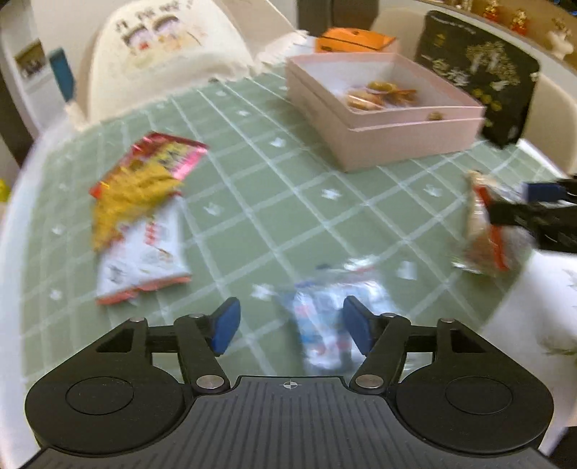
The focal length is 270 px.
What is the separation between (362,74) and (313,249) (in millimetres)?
328

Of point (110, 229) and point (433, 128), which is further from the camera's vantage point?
point (433, 128)

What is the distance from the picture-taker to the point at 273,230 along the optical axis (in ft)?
0.739

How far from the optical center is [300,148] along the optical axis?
291 millimetres

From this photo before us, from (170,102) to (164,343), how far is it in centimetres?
45.9

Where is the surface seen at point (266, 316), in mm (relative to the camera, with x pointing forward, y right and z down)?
(182, -16, 54)

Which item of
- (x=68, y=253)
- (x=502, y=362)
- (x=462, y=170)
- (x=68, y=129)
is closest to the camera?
(x=502, y=362)

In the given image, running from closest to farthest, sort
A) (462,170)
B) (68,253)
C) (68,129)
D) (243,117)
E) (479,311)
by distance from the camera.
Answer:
1. (479,311)
2. (68,253)
3. (462,170)
4. (243,117)
5. (68,129)

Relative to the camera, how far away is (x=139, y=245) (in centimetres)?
20.2

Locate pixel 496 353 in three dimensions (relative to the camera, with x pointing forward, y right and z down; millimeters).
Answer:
(60, 65, 36)

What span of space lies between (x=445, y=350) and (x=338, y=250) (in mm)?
145

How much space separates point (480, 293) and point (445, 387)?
172mm

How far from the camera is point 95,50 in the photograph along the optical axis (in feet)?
1.160

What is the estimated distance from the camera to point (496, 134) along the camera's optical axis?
0.944 feet

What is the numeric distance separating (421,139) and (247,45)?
0.398 metres

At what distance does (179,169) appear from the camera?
10.89 inches

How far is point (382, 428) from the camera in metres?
0.044

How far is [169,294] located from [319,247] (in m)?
0.126

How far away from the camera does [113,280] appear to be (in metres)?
0.185

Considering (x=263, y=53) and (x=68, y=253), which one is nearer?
(x=68, y=253)

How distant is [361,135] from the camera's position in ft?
0.753

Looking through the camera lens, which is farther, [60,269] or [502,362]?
[60,269]

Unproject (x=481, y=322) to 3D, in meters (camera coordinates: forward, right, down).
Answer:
(0.163, 0.150, 0.065)
